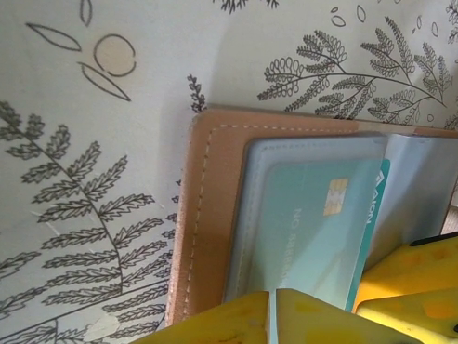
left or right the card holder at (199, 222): left
